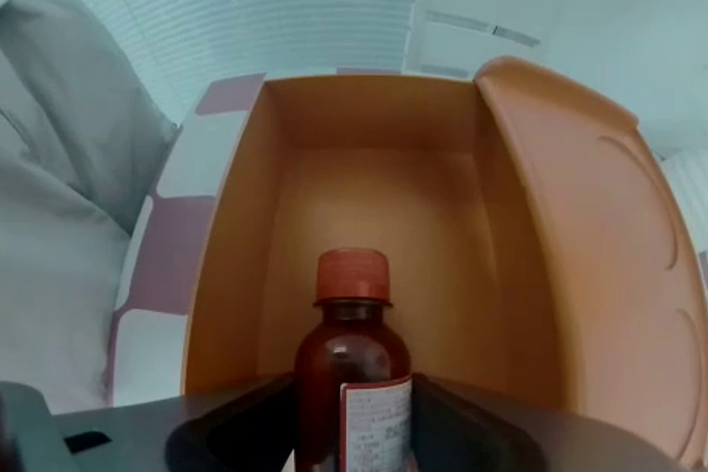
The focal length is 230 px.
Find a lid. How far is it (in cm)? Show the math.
Pixel: (345, 272)
Endpoints: (317, 275), (388, 275)
Apparent size = 388 - 317 = 71 px
True size: about 2.8 cm
Depth = focal length * true size / apparent size = 230 * 2.8 / 71 = 9.1 cm
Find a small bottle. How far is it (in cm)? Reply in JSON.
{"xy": [351, 362], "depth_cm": 7.8}
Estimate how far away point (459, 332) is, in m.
0.11
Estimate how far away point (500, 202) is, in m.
0.10
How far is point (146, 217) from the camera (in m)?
0.14
